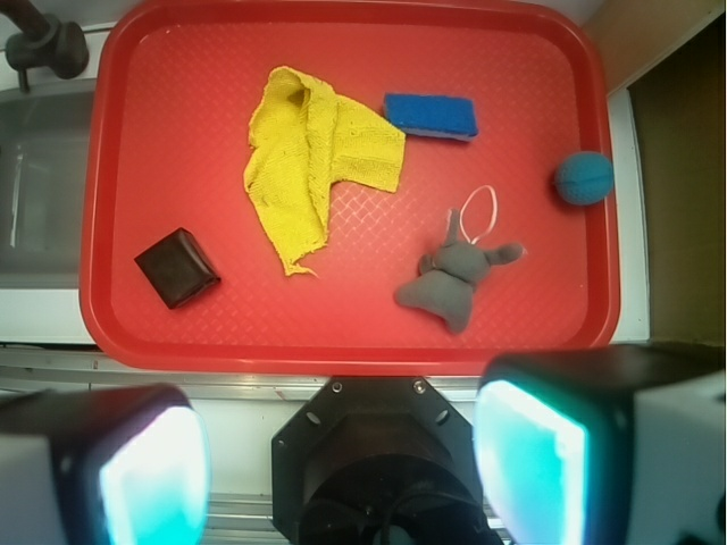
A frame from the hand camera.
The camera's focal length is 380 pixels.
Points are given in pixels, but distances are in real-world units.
Measure the straight-line distance from the spot at pixel x=599, y=65 to the spot at pixel x=227, y=28. No need to be exact.
31 centimeters

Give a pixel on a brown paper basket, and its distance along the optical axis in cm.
brown paper basket not found

Need depth of the spot at pixel x=298, y=350 from the camera. No need to be exact.
28 centimeters

Estimate the camera's range to the blue ball. No need to be exact.
27 centimeters

Where in the image do you see a red tray, and how far from the camera (in cm)?
x=347, y=346, 29 centimeters

At which pixel can you see a grey bunny, and how far away, in cm?
x=454, y=281, 26 centimeters

